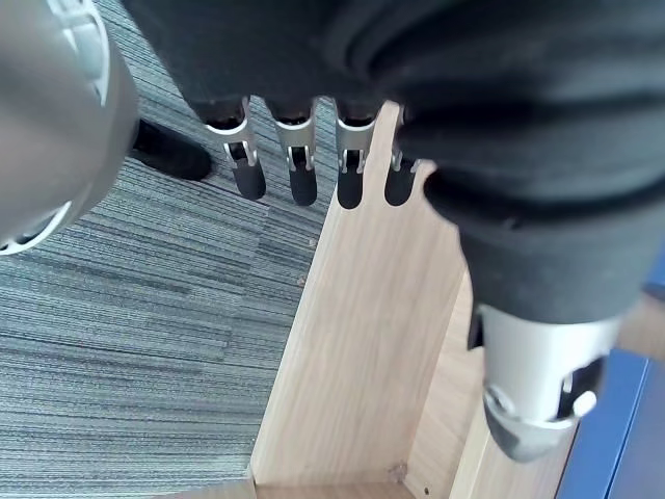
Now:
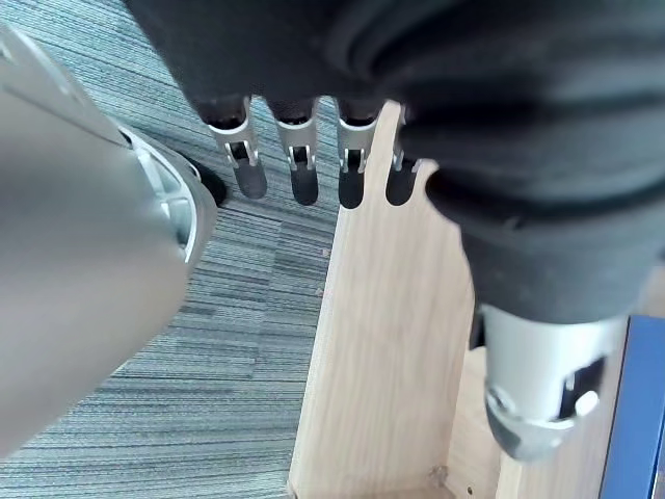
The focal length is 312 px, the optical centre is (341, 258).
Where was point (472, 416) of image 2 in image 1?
[437, 417]
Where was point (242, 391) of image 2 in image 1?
[211, 373]
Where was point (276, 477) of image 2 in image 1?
[237, 461]
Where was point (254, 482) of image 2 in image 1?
[213, 464]
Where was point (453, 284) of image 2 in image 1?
[436, 289]
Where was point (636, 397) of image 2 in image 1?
[597, 429]
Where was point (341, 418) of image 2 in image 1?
[308, 410]
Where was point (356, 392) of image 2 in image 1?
[326, 386]
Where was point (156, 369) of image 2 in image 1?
[123, 343]
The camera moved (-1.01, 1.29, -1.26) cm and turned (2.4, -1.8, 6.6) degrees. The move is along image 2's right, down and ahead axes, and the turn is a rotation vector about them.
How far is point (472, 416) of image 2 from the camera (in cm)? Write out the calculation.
Match in image 1: (437, 417)
Lens distortion: small
Without the rotation = (437, 417) rotated by (-2.4, 1.8, -6.6) degrees = (469, 423)
Shift in y = 423 - 416 = 7 px, too small to triangulate
Depth ≈ 68.4 cm
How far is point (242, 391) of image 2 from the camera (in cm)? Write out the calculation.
Match in image 1: (211, 373)
Lens distortion: small
Without the rotation = (211, 373) rotated by (-2.4, 1.8, -6.6) degrees = (235, 400)
Shift in y = 400 - 391 = 9 px, too small to triangulate
Depth ≈ 61.1 cm
